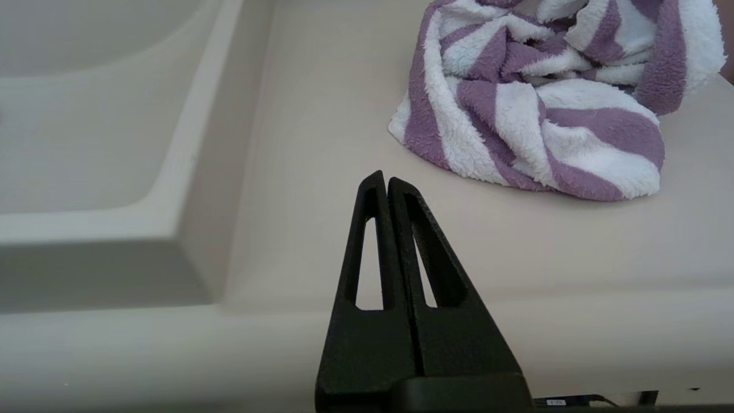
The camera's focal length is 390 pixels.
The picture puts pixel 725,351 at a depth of 17.7 cm.
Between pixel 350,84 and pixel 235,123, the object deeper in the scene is pixel 350,84.
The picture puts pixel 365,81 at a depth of 30.1 cm.
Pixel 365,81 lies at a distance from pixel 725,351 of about 26.2 cm.
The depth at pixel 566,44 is 26.1 cm.
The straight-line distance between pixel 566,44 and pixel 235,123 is 22.2 cm.
